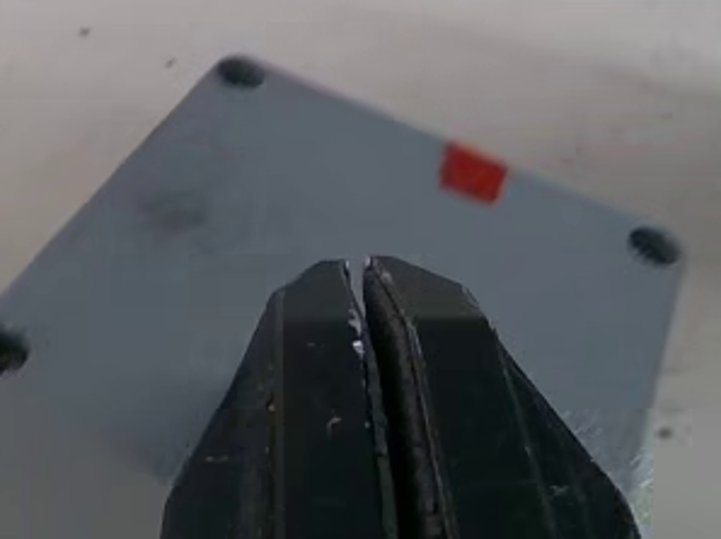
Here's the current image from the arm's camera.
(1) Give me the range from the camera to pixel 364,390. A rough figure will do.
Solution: 7 centimetres
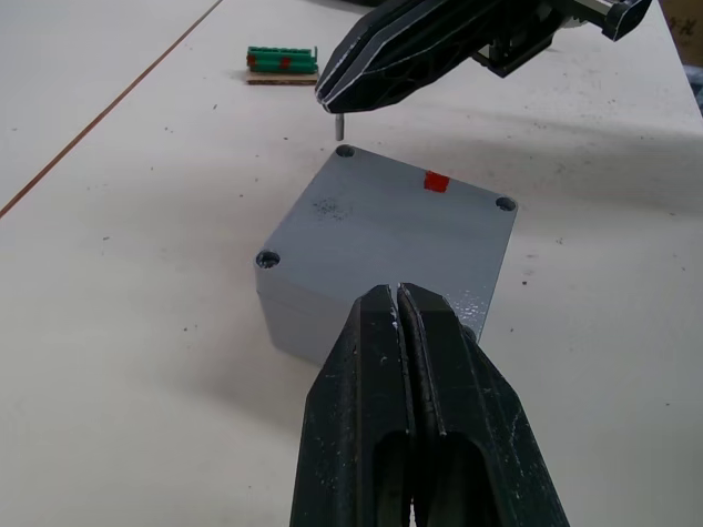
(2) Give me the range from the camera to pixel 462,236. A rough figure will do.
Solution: 15 centimetres
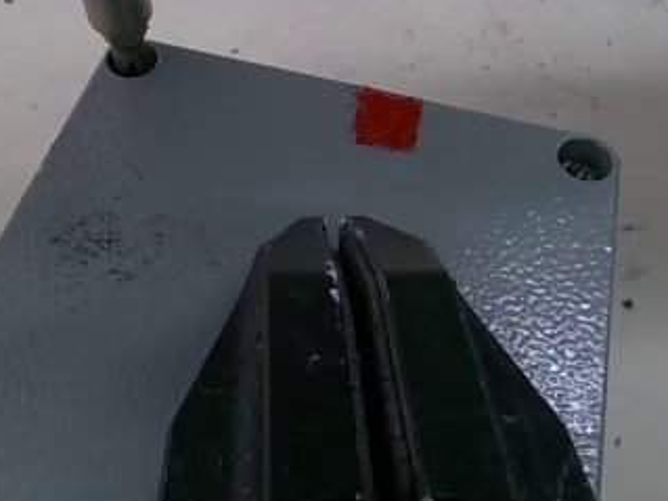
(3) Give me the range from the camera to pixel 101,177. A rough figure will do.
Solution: 11 centimetres
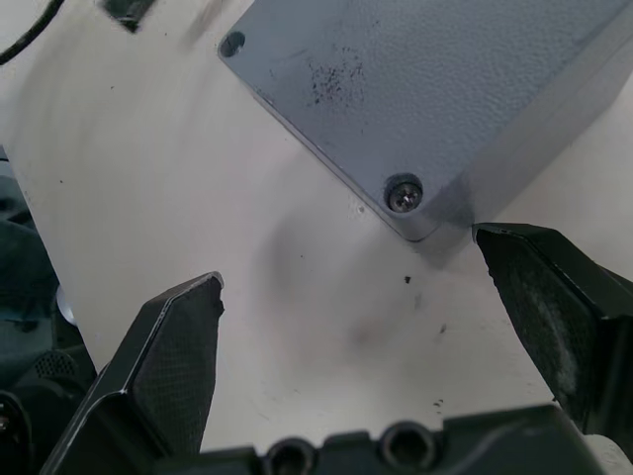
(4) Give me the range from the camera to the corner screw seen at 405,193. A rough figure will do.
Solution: 8 centimetres
